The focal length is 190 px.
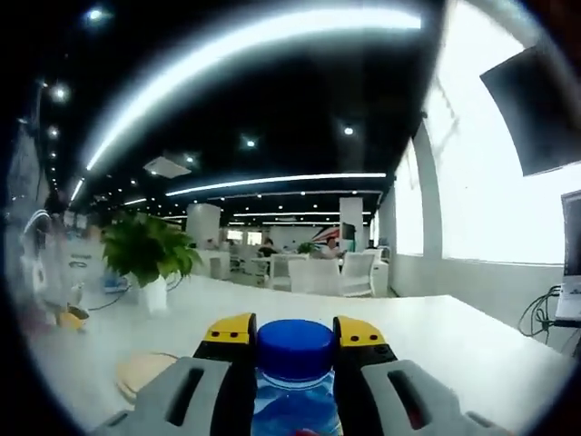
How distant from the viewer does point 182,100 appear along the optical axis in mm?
1880

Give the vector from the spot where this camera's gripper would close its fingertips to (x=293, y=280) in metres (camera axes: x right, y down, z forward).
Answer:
(-0.044, 0.334, 1.181)

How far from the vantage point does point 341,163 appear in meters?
3.61

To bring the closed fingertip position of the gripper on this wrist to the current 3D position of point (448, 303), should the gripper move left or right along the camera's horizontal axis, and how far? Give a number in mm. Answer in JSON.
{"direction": "right", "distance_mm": 662}

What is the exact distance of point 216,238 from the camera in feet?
17.23

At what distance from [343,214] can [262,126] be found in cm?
332.3

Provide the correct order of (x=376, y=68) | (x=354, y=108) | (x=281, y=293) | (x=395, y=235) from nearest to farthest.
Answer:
(x=281, y=293) < (x=376, y=68) < (x=354, y=108) < (x=395, y=235)

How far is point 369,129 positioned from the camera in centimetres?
258.7

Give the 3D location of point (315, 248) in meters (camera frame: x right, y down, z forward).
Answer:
(0.352, 0.495, 3.953)

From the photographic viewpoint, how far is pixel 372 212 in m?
5.45

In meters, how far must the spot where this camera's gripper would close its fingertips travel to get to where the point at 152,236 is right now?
0.53

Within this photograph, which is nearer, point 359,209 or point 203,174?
point 203,174

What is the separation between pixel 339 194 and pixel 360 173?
150.3 cm

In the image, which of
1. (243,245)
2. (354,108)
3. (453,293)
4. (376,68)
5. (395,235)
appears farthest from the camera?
(243,245)

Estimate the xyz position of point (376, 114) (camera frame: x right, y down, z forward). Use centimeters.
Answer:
(110.5, -155.6, 225.8)

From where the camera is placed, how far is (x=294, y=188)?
4862mm

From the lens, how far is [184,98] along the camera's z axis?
6.096 ft

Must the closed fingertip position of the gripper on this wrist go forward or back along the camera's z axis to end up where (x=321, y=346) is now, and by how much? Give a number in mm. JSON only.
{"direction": "back", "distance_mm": 55}

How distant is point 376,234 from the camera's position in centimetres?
521.9

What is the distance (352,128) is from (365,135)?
0.29m

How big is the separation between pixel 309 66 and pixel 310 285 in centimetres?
218.9

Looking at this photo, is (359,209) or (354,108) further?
(359,209)

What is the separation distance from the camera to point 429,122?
66.24 inches

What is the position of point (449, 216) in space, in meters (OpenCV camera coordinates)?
(1.464, -0.076, 1.444)

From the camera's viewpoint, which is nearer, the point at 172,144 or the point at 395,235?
the point at 172,144

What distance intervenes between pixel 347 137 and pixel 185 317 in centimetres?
312.7

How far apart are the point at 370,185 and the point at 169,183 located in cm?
529.8
